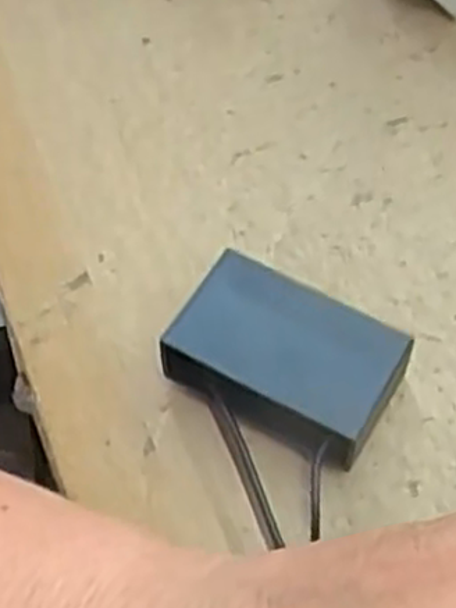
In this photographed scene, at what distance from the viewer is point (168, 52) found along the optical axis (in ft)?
0.85

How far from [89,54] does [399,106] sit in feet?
0.29

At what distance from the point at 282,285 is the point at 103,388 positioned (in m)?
0.05

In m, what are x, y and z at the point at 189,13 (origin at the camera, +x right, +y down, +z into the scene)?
(-0.011, -0.083, 0.268)

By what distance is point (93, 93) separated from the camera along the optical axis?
0.853 feet

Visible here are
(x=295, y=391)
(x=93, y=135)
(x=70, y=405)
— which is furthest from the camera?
(x=93, y=135)

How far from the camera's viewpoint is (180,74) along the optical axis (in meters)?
0.26

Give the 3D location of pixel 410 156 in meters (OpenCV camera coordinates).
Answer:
(0.047, -0.038, 0.242)

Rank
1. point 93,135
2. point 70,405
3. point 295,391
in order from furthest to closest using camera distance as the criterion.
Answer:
point 93,135
point 70,405
point 295,391

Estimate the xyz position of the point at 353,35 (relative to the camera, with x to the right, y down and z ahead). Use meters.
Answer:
(0.035, -0.075, 0.260)

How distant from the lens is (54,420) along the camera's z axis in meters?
0.23

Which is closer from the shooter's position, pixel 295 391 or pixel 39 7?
pixel 295 391

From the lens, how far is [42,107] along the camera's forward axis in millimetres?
262

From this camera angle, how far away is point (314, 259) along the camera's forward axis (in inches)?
9.20

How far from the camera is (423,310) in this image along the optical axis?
223 mm

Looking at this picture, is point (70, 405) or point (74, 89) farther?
point (74, 89)

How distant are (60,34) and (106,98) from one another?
0.03 meters

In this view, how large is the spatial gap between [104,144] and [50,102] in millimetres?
22

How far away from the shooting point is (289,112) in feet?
0.82

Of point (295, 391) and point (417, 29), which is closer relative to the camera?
point (295, 391)

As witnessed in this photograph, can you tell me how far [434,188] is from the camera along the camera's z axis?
0.24 m

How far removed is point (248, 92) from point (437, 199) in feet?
0.20

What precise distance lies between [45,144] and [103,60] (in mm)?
29
